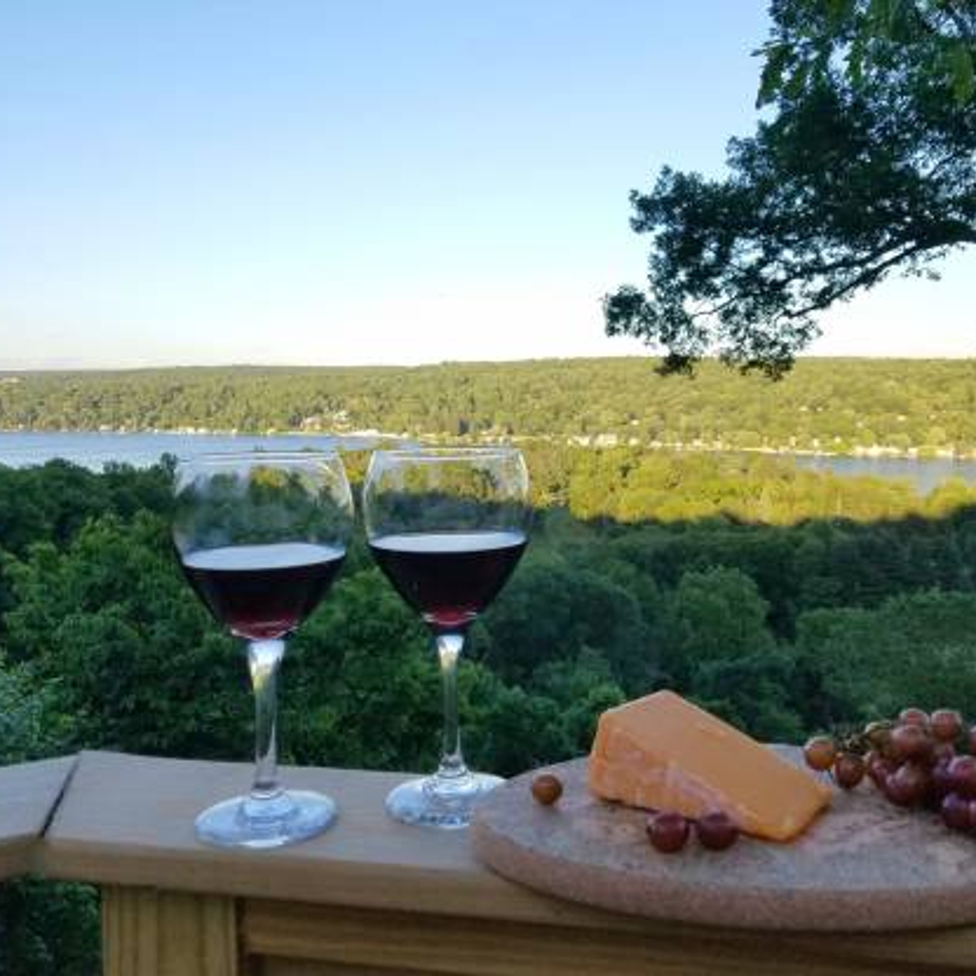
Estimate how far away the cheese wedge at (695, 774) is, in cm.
73.8
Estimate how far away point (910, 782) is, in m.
0.750
